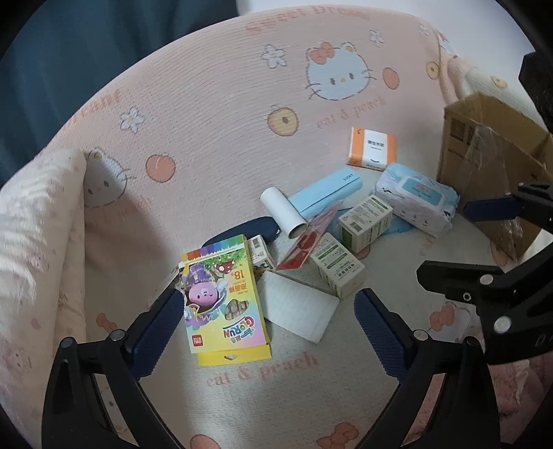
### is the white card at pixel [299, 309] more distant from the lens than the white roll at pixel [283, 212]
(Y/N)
N.

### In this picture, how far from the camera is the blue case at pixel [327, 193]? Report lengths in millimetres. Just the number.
370

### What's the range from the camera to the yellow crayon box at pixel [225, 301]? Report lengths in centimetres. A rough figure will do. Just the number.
28

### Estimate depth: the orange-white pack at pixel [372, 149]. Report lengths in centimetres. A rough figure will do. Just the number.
38

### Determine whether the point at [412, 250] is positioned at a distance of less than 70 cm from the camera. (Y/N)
Y.

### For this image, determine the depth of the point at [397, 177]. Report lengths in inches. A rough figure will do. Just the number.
13

